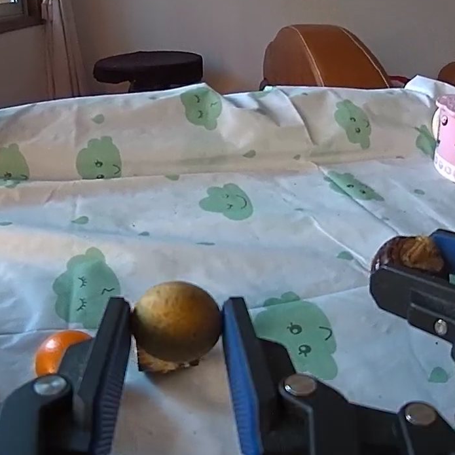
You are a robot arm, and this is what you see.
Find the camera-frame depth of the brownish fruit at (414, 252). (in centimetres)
13.8
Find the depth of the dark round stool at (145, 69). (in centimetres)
191.7
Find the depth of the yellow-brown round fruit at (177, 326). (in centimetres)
10.8
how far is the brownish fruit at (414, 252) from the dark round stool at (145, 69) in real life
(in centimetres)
193.2
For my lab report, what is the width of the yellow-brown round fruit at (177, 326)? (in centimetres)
2.6
